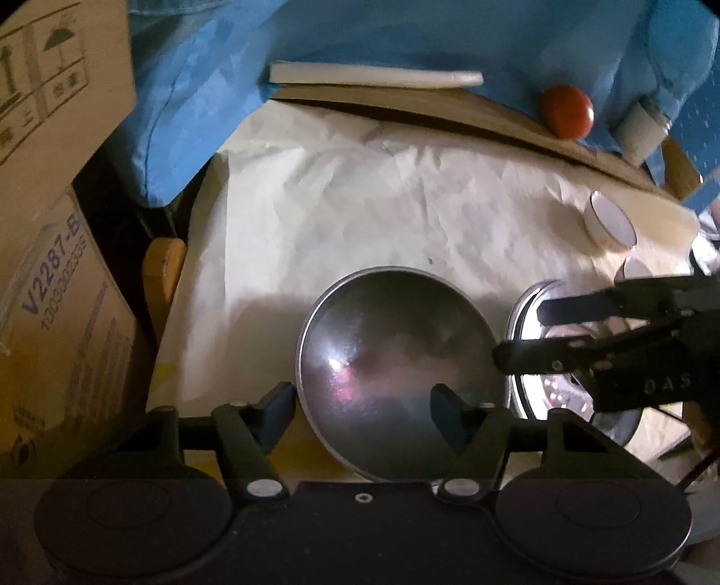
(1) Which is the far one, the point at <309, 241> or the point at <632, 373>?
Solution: The point at <309, 241>.
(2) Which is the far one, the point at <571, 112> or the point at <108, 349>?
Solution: The point at <571, 112>.
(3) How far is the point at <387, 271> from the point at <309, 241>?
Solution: About 9.0 cm.
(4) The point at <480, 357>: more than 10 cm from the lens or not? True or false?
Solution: True.
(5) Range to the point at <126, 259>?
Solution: About 17.9 cm.
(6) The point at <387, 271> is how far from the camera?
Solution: About 19.1 cm.
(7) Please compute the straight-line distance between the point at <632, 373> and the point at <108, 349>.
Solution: About 25.1 cm.
